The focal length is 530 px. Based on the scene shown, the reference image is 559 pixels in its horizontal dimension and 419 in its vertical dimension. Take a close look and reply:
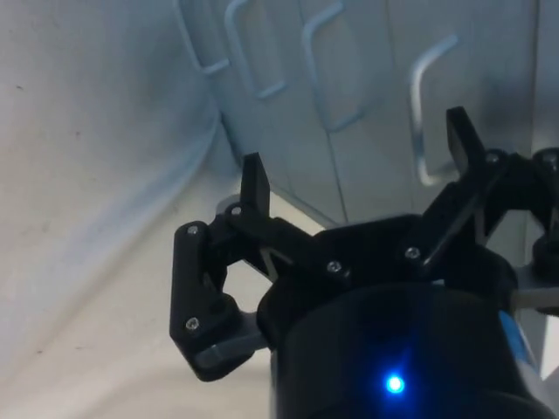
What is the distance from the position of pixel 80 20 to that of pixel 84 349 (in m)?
0.31

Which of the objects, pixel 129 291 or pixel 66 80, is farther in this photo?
pixel 129 291

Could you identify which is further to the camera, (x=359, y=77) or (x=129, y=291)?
(x=129, y=291)

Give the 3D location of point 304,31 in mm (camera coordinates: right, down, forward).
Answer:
(12, -96, 274)

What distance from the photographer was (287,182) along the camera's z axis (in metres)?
0.47

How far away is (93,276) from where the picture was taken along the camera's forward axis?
502 millimetres

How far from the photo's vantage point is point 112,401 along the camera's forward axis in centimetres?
58.7

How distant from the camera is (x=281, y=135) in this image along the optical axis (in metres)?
0.43

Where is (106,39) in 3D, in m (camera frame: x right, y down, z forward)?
(-0.137, -0.140, 0.419)

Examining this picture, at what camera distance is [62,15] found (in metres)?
0.39

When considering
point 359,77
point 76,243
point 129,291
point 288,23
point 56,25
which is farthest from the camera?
point 129,291

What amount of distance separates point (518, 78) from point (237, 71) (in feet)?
0.83

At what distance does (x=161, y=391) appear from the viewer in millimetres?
624

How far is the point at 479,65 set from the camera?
220 millimetres

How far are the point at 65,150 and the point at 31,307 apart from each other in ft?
0.49

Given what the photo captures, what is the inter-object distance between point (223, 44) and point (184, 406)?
17.75 inches

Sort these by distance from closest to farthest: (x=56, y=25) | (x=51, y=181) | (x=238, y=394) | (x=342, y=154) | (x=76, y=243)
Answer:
(x=342, y=154) → (x=56, y=25) → (x=51, y=181) → (x=76, y=243) → (x=238, y=394)

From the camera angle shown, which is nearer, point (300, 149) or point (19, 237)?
point (300, 149)

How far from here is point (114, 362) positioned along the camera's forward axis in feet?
1.85

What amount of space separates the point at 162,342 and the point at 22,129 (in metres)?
0.28

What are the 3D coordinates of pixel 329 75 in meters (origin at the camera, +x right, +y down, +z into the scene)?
(0.029, -0.085, 0.317)

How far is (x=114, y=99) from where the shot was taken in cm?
44.4
